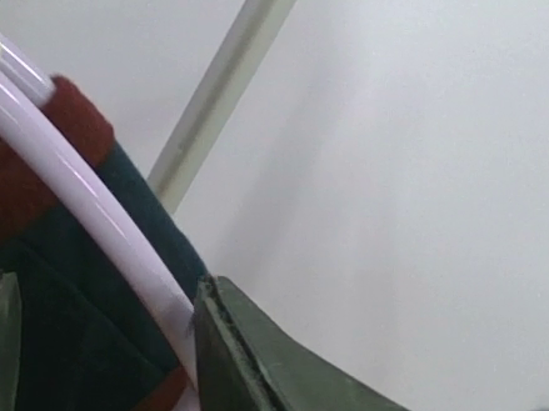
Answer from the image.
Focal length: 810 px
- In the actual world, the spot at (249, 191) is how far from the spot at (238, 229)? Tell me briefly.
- Approximately 2.5 centimeters.
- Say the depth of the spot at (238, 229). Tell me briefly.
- It's about 51.4 centimeters away.
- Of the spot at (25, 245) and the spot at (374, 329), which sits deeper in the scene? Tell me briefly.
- The spot at (374, 329) lies farther out.
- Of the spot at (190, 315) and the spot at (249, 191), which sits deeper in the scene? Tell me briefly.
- That would be the spot at (249, 191).
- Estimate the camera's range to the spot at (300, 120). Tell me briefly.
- 50.4 centimeters from the camera.
